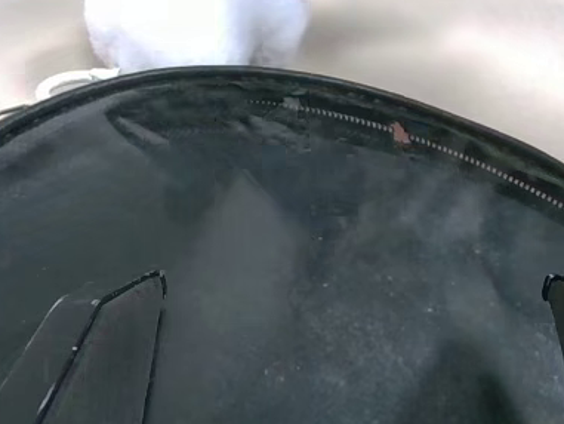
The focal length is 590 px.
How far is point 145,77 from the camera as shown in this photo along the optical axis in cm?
14.8

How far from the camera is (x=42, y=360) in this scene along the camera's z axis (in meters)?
0.069

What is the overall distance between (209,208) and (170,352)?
0.128 ft

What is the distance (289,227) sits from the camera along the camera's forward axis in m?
0.135

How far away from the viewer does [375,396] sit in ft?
0.350

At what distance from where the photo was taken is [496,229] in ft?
0.472

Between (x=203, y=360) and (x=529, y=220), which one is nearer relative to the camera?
(x=203, y=360)

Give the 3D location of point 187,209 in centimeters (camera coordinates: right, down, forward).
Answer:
(-2.1, 0.0, 13.3)

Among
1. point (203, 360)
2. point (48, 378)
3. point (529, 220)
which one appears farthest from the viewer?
point (529, 220)

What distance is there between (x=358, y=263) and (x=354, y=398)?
0.034m

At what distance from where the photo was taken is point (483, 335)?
0.119 metres

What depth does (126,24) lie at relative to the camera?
0.170 meters

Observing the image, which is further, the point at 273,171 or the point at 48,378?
the point at 273,171

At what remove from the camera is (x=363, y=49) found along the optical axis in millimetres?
222

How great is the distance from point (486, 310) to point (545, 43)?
0.170m

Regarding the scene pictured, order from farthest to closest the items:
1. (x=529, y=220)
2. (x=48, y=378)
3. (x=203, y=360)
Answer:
1. (x=529, y=220)
2. (x=203, y=360)
3. (x=48, y=378)

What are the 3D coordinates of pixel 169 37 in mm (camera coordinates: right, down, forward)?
(-32, -49, 171)

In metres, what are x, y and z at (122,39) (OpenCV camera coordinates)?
(-0.045, -0.049, 0.172)

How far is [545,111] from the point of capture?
0.214 metres

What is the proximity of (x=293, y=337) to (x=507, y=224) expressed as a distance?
6.6 centimetres

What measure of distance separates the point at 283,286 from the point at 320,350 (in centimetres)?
1.7

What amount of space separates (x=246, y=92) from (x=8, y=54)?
0.081 metres

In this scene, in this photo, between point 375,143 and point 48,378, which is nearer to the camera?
point 48,378
